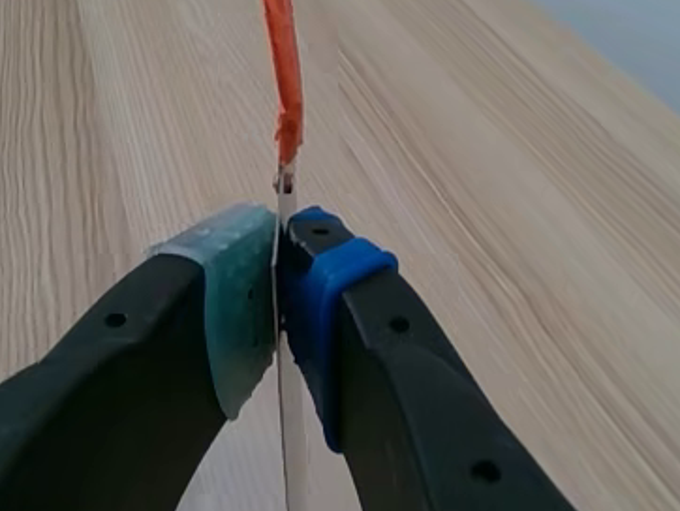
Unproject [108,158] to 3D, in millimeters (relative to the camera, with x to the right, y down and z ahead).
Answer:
(-135, -56, 426)

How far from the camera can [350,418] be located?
9.7 cm

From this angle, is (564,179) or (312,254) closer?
(312,254)

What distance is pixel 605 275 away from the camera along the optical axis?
0.390 m

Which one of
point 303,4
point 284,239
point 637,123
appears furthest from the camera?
point 303,4

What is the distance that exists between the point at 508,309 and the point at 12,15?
42.9 centimetres

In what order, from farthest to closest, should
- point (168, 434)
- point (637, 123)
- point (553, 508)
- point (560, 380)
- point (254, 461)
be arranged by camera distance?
point (637, 123)
point (560, 380)
point (254, 461)
point (168, 434)
point (553, 508)

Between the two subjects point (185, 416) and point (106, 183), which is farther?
point (106, 183)

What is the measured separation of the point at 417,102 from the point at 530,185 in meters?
0.107

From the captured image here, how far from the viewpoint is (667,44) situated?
0.873 meters

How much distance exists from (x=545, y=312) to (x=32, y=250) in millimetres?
256

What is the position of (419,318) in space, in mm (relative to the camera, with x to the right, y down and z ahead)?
(10, 8, 91)

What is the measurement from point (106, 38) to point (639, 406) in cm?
43.2

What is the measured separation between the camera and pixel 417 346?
83mm

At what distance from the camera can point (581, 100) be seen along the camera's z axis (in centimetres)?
52.8

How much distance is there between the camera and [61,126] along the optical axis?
44.7 cm

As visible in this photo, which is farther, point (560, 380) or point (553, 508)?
point (560, 380)

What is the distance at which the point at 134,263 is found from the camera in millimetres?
365

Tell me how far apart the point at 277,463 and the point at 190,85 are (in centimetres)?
29.3

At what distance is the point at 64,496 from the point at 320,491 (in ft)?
0.737

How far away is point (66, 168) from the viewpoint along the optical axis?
0.417m

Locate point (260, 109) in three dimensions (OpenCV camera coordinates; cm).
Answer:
(-5.2, -9.6, 48.0)

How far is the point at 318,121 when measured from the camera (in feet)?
1.563
